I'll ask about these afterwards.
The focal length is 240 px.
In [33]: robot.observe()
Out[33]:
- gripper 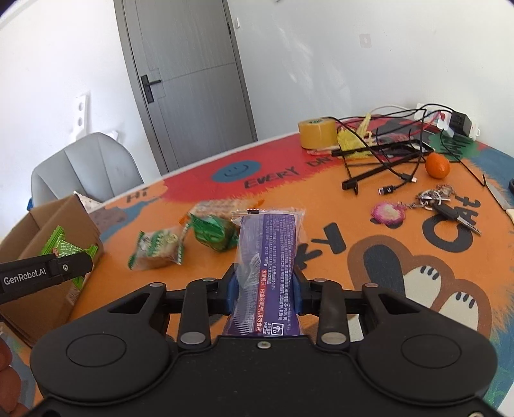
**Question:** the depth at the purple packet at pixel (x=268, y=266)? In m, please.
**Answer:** Measured from the camera, the purple packet at pixel (x=268, y=266) is 0.12 metres away.

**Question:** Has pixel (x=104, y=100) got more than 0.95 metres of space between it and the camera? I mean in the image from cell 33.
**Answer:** yep

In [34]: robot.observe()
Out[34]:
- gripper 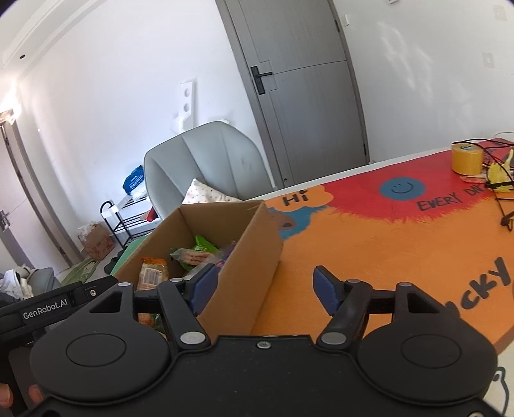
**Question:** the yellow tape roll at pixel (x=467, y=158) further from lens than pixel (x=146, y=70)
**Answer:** nope

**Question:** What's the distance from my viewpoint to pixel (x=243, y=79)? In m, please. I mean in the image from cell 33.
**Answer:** The range from the camera to pixel (x=243, y=79) is 1.74 metres.

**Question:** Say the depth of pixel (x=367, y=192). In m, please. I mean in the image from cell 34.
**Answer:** Along the camera's viewing axis, pixel (x=367, y=192) is 0.44 metres out.

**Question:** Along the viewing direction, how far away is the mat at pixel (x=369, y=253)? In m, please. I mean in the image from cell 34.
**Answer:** Seen from the camera, the mat at pixel (x=369, y=253) lies at a depth of 0.30 metres.

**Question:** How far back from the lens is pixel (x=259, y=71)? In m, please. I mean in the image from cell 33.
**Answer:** The z-distance from the camera to pixel (x=259, y=71) is 1.45 metres.

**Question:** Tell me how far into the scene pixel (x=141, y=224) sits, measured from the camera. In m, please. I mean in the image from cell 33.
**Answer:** The distance from the camera to pixel (x=141, y=224) is 0.35 metres.

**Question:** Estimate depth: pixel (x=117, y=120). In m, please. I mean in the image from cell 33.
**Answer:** The camera is separated from pixel (x=117, y=120) by 1.49 metres.

